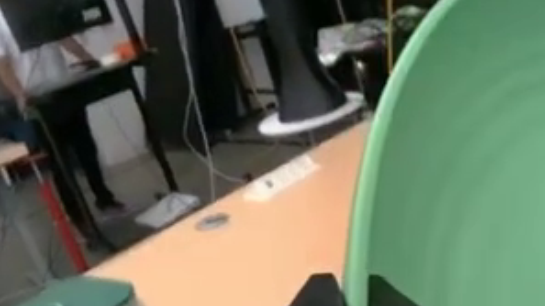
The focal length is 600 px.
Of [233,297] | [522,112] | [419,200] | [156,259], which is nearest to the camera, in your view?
[419,200]

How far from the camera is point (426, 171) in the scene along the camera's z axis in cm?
14.0

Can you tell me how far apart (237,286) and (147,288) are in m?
0.189

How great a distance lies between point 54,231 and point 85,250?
0.216 m

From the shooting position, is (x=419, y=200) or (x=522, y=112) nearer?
(x=419, y=200)

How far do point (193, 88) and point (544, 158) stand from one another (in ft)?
12.607

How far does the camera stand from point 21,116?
313.4 centimetres

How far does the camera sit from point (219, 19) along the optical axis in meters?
4.419

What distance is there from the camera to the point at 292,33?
6.852 ft

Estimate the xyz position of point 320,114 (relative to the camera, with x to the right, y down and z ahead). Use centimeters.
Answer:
(16.9, -13.2, 212.0)

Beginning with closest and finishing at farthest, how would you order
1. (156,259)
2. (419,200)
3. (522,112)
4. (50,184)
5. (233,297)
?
(419,200) → (522,112) → (233,297) → (156,259) → (50,184)

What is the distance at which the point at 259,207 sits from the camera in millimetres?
1198

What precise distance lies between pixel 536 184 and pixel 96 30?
3.232 metres

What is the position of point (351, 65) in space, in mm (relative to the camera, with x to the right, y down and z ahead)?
(329, -361, 2503)

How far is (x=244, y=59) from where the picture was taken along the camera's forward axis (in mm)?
4582

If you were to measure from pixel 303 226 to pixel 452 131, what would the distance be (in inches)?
35.67

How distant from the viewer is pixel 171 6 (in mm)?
4070

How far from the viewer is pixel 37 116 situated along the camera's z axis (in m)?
3.055

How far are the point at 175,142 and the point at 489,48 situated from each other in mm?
4003

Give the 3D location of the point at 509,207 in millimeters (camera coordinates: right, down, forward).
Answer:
(62, 14, 153)

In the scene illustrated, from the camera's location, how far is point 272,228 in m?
1.079

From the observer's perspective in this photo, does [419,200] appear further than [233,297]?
No

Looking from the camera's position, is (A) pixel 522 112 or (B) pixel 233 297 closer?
(A) pixel 522 112
